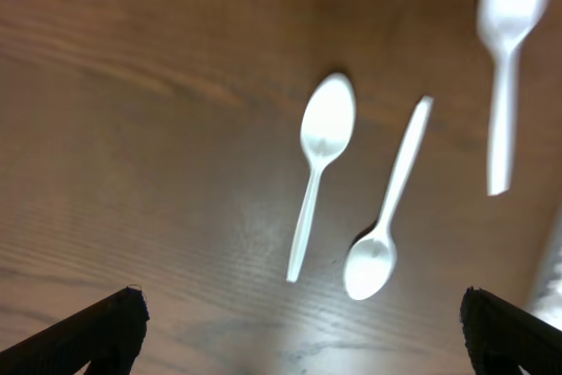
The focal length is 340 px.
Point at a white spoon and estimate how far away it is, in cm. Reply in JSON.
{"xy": [329, 118], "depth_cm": 25.2}
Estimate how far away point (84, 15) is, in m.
0.263
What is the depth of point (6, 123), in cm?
28.8
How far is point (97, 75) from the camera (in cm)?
27.2
